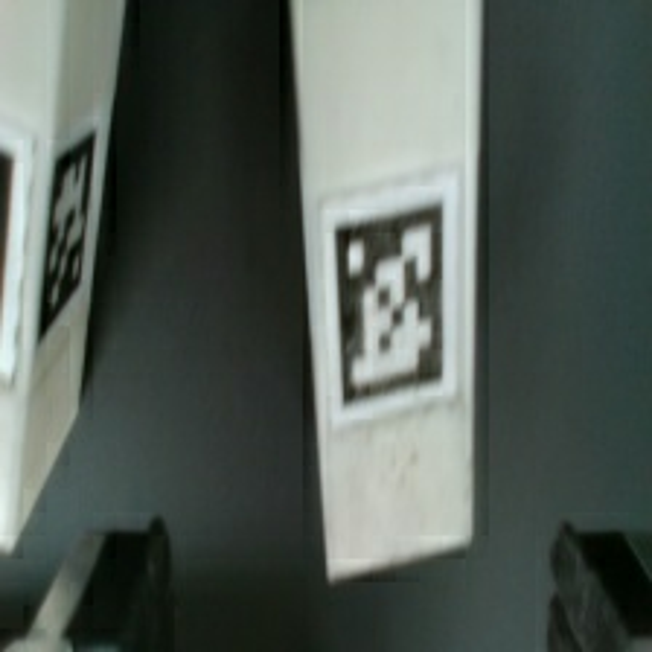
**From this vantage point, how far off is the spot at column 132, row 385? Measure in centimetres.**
11

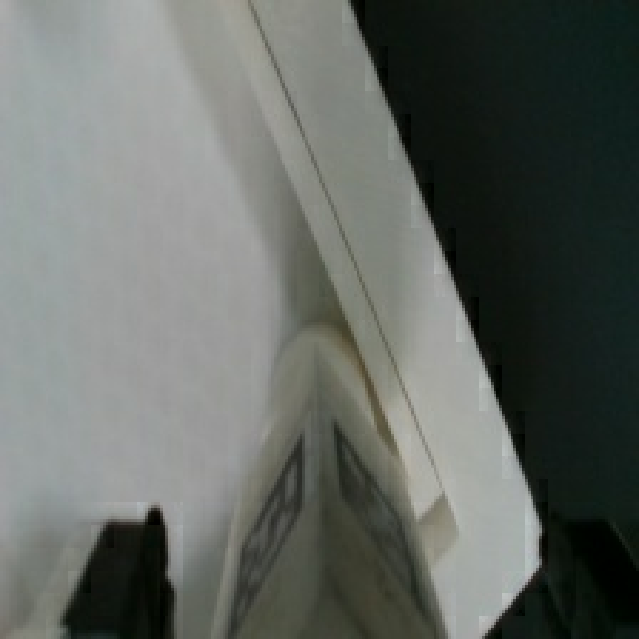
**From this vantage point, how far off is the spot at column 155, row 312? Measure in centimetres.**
15

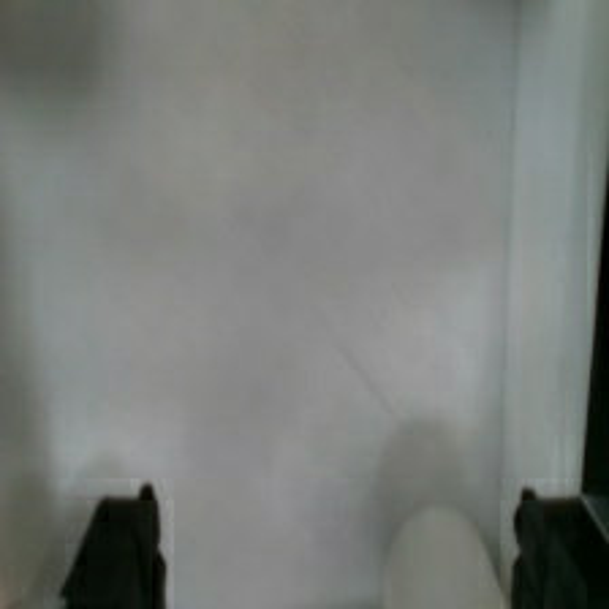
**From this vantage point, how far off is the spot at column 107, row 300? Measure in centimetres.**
12

